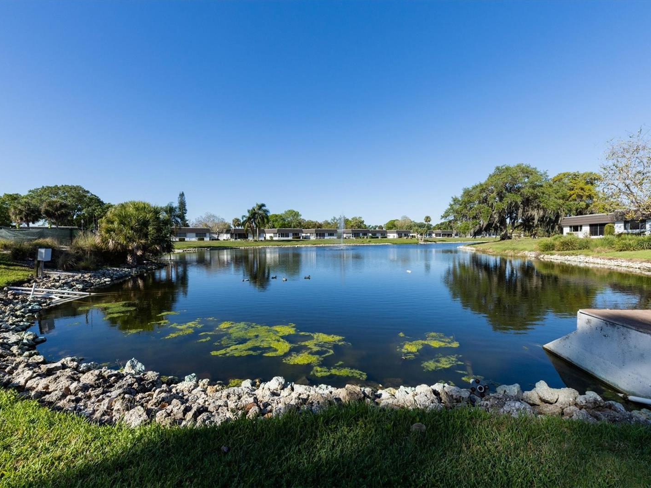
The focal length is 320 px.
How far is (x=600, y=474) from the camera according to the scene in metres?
2.77

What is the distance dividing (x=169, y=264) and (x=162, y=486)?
105 ft

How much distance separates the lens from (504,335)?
30.1 feet

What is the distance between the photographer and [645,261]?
23.4 meters

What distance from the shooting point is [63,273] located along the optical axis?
59.8ft

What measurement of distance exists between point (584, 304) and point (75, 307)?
787 inches

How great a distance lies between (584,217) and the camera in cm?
4669

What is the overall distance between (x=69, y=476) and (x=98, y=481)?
31 cm

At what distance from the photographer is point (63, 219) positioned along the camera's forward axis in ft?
167

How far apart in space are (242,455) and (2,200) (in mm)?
75328

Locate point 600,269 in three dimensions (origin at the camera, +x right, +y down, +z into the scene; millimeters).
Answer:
(19729, 1847, 23712)

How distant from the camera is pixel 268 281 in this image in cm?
1965

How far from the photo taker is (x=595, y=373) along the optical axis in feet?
20.9

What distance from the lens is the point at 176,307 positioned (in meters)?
13.0

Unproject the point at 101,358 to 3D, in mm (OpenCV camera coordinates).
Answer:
(-5449, 2776, 7489)

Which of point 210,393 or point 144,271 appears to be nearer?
point 210,393

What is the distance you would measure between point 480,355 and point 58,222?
6369 cm

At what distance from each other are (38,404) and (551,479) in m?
5.61

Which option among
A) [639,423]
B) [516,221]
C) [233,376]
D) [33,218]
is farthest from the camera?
[516,221]

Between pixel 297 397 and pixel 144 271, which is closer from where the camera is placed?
pixel 297 397

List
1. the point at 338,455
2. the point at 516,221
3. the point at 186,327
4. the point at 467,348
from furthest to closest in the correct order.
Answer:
the point at 516,221 > the point at 186,327 > the point at 467,348 > the point at 338,455

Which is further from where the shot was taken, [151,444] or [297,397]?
[297,397]

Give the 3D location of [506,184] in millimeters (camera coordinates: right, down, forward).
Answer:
(29463, -9632, 53182)
